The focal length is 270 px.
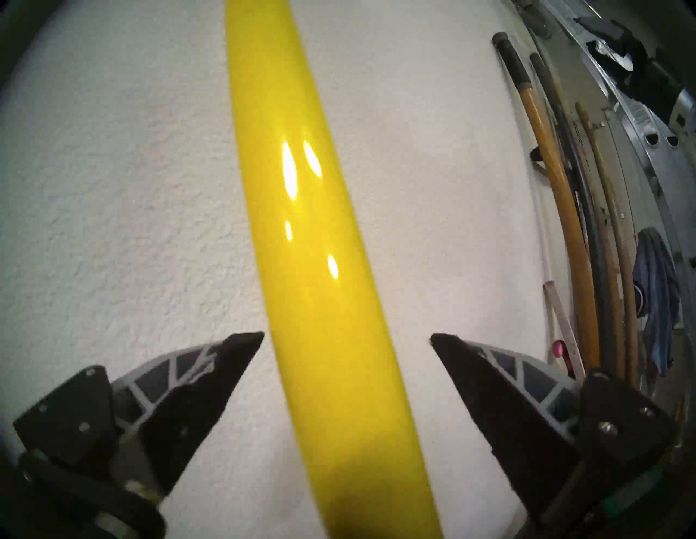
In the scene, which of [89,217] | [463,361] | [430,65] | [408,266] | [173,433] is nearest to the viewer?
[173,433]

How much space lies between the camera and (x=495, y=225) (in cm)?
38.8

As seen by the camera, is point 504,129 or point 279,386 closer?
point 279,386

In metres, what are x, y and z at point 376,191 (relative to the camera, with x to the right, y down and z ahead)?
(0.030, -0.073, 0.252)

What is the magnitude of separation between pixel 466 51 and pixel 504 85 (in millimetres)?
157

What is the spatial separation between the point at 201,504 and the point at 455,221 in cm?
36.7

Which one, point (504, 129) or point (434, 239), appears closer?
point (434, 239)

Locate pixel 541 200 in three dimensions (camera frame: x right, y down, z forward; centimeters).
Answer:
(44.0, -15.3, 54.2)

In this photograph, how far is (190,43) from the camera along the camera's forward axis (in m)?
0.162

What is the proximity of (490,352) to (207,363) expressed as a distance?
0.089m

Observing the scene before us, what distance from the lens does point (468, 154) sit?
14.32 inches

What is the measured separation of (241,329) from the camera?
6.72 inches

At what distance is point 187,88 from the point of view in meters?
0.161

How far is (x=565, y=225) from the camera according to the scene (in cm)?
46.3

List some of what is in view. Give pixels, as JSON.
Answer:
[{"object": "pole", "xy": [313, 263]}]

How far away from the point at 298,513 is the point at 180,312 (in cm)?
17.7

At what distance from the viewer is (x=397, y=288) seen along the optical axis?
0.254m

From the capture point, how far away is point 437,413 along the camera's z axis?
0.893ft
